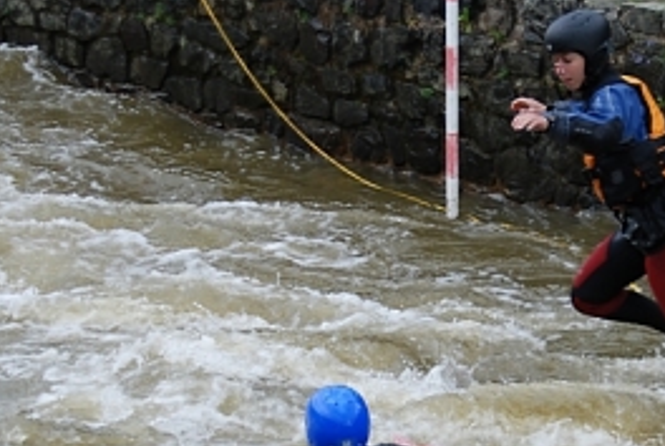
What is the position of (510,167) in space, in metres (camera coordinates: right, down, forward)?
(0.98, -0.31, 9.77)

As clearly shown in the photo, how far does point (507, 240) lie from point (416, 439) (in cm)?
285

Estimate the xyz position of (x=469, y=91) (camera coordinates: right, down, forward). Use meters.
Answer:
(0.77, -0.73, 9.90)

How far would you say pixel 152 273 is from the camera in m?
8.64

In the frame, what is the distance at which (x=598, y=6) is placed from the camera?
357 inches

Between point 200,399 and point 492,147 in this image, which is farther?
point 492,147

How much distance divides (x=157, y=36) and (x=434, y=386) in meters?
5.87

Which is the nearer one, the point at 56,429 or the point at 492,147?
the point at 56,429

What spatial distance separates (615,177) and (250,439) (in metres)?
1.63

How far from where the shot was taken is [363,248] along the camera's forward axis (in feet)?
29.8

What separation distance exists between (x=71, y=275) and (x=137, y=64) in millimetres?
4148

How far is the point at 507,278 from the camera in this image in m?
8.46

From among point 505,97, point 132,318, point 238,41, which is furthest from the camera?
point 238,41

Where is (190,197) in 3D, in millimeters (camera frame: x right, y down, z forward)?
(-813, -141, 10229)

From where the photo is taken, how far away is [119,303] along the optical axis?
8.06 metres

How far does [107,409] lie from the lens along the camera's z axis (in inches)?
264

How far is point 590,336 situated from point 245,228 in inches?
98.3

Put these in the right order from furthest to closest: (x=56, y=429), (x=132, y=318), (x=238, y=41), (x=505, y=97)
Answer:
(x=238, y=41)
(x=505, y=97)
(x=132, y=318)
(x=56, y=429)

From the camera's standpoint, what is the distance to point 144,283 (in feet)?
27.7

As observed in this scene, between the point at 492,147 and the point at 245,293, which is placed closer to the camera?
the point at 245,293

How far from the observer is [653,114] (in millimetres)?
6191

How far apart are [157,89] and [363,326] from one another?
16.7 feet

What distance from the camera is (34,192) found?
10.3 meters
